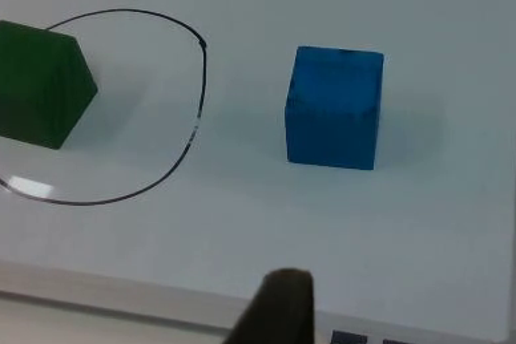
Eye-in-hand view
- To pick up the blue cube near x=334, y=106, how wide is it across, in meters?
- 0.050 meters
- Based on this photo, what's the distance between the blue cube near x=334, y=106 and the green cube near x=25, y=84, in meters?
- 0.171 meters
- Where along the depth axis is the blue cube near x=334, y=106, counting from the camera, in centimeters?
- 43.5 centimeters
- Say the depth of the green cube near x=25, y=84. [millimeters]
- 449 millimeters
